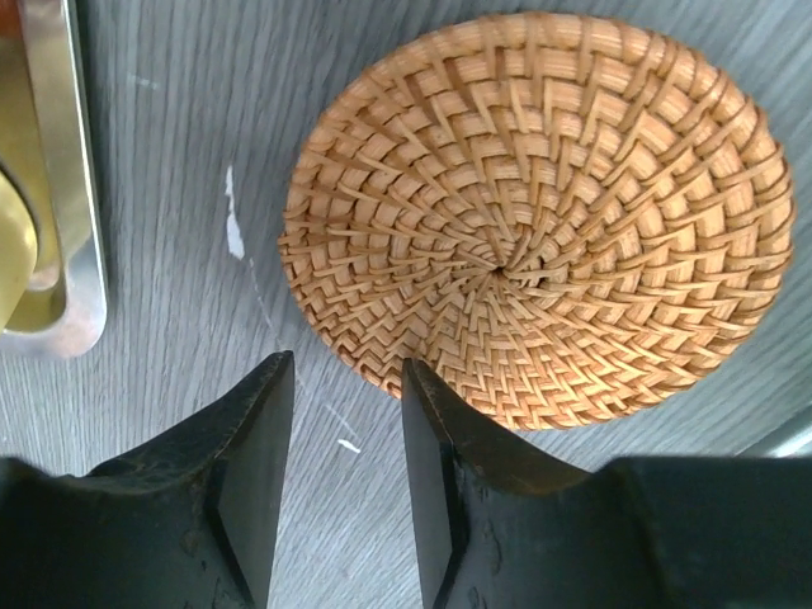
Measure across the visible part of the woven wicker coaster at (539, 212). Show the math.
Physical span ≈ 9.8 cm
Edges: (302, 152), (779, 284)
Apparent span = √((779 - 302)² + (284 - 152)²) = 495 px
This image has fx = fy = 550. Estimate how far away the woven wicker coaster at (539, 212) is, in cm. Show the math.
Distance from the camera = focal length · physical span / apparent span = 550 · 9.8 / 495 = 10.9 cm
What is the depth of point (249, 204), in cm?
13.6
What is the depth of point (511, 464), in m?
0.075
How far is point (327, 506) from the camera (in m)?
0.217
